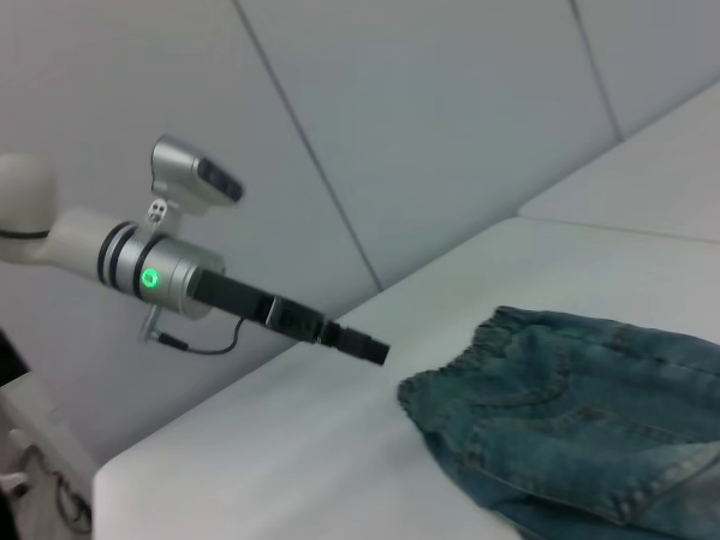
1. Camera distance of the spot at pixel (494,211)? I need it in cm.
96 cm.
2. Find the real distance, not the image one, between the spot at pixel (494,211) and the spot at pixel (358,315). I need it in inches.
9 in.
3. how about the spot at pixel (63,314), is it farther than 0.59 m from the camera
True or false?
True.
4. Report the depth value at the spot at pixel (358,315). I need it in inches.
35 in.
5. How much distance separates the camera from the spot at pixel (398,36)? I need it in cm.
85 cm.
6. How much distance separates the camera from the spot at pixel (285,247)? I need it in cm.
88 cm.
